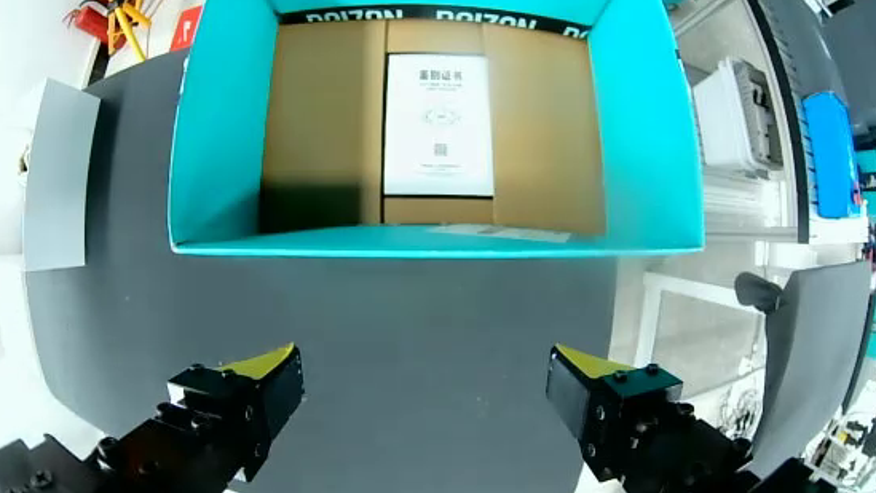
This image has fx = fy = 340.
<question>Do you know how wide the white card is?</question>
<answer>11.4 centimetres</answer>
